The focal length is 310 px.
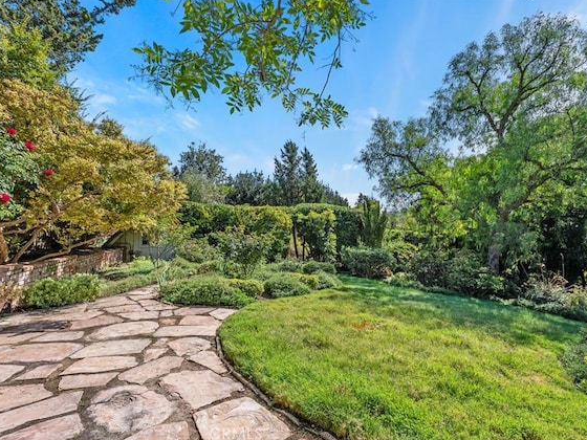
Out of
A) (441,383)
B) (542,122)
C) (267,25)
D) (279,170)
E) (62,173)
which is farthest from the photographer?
(279,170)

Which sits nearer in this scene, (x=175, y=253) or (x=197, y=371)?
(x=197, y=371)

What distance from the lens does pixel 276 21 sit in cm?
168

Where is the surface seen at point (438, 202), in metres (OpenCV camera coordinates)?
(4.56, -0.54, 9.40)

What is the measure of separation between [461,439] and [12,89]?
718 cm

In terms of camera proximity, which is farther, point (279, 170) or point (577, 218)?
point (279, 170)

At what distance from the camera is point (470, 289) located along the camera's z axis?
7.28 meters

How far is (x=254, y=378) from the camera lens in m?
2.52

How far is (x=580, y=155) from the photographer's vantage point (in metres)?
6.30

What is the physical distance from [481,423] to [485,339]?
1.96m

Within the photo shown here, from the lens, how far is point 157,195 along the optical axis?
250 inches

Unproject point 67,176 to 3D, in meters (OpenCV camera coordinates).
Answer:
(-3.83, -0.74, 5.44)

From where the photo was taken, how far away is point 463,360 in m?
2.85

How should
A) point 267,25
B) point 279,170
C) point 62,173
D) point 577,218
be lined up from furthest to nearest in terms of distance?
1. point 279,170
2. point 577,218
3. point 62,173
4. point 267,25

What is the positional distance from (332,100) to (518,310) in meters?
5.95

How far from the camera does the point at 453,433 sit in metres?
1.85

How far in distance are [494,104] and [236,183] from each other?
84.2 feet

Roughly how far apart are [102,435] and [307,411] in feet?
4.01

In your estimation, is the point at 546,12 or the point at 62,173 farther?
the point at 546,12

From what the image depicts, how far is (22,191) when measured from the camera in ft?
20.3

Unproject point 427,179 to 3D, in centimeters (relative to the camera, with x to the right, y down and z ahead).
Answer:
(414, -125, 929)

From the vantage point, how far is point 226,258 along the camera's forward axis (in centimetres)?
698

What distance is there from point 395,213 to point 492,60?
5.11m
